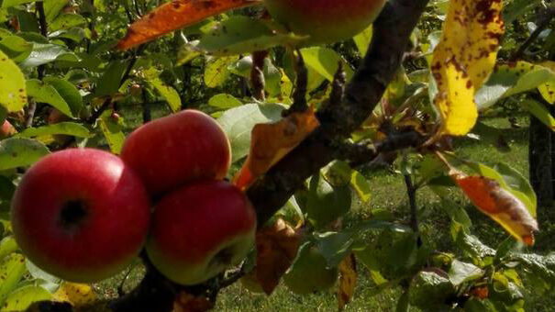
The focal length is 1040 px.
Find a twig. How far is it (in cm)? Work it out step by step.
Location: (413, 207)
Edges: (407, 174), (419, 246)
Span in the image = sqrt((419 - 407)**2 + (246 - 174)**2) = 73 px
Actual span ~ 7.6 cm
Depth = focal length * actual span / span in the image = 1040 * 7.6 / 73 = 108.3 cm
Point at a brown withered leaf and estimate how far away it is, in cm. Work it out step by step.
Location: (274, 144)
Edges: (233, 182), (313, 109)
Span in the image = sqrt((313 - 233)**2 + (182 - 109)**2) = 108 px
Actual span ~ 5.8 cm
Depth = focal length * actual span / span in the image = 1040 * 5.8 / 108 = 55.9 cm
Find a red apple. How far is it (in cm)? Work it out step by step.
Location: (81, 215)
Edges: (13, 206), (147, 222)
Span in the image = sqrt((147 - 13)**2 + (222 - 206)**2) = 135 px
Actual span ~ 7.5 cm
Depth = focal length * actual span / span in the image = 1040 * 7.5 / 135 = 57.8 cm
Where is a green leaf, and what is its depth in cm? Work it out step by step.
Location: (241, 37)
Edges: (199, 39), (301, 37)
Span in the image = sqrt((301 - 199)**2 + (39 - 37)**2) = 102 px
Actual span ~ 5.7 cm
Depth = focal length * actual span / span in the image = 1040 * 5.7 / 102 = 58.1 cm
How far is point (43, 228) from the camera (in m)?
0.575
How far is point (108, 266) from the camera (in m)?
0.579
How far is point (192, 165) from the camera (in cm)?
61.5
